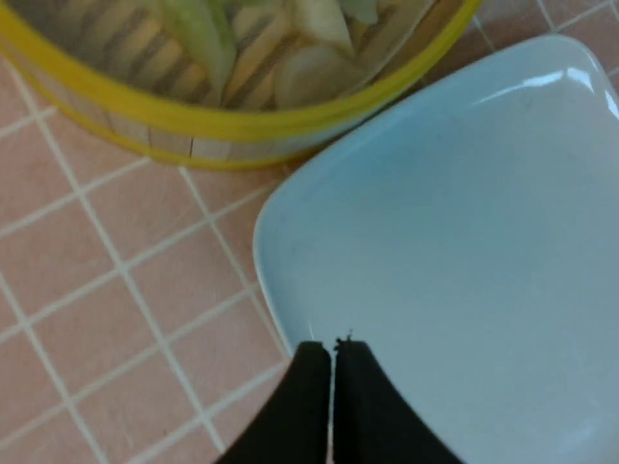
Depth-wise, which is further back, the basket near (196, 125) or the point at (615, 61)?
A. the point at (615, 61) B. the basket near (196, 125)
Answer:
A
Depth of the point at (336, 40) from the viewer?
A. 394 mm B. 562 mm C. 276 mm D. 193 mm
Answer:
C
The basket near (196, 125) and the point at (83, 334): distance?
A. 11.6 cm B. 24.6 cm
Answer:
A
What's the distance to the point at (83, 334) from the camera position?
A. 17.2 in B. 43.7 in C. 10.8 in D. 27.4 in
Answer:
C
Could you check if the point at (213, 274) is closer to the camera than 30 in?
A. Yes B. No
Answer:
A
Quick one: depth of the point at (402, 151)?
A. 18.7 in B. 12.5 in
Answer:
B
